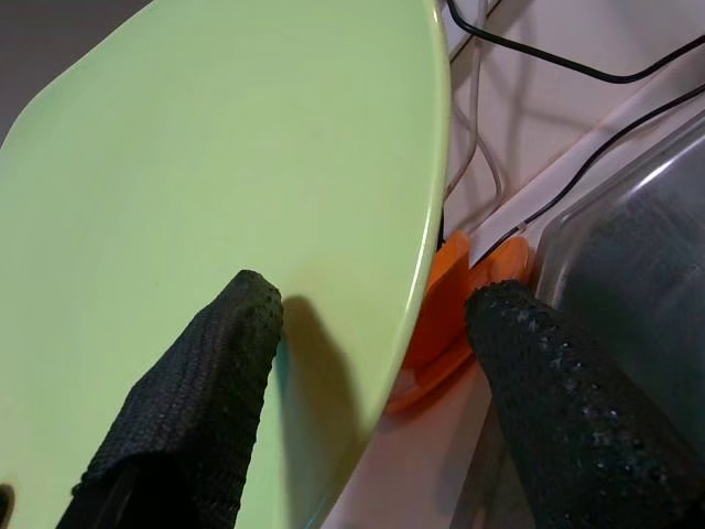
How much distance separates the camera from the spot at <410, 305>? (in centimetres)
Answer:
I'd estimate 9.0 centimetres.
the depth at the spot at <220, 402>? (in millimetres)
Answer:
It's roughly 66 millimetres from the lens.
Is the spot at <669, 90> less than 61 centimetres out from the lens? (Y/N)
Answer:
Y.
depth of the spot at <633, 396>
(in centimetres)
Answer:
6.3 centimetres, roughly.
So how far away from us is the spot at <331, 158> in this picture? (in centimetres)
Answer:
11.8 centimetres from the camera.
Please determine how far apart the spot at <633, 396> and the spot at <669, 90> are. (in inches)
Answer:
Best guess: 18.5 inches.
